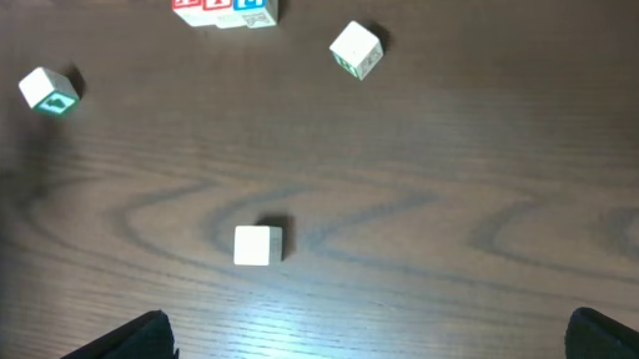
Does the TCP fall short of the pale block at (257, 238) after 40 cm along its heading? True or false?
false
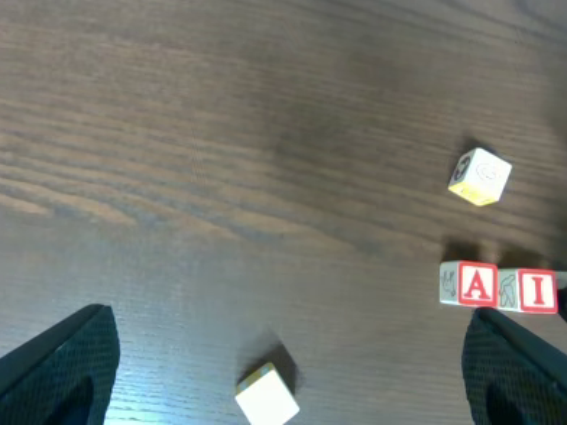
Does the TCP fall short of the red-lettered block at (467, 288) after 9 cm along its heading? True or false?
true
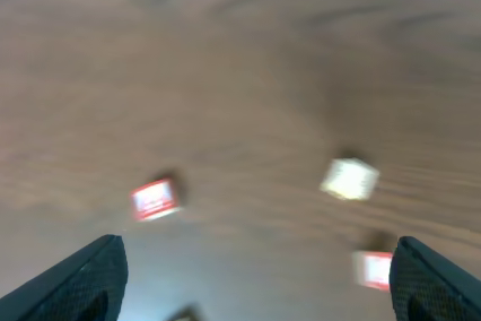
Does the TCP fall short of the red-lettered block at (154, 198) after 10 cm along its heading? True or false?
true
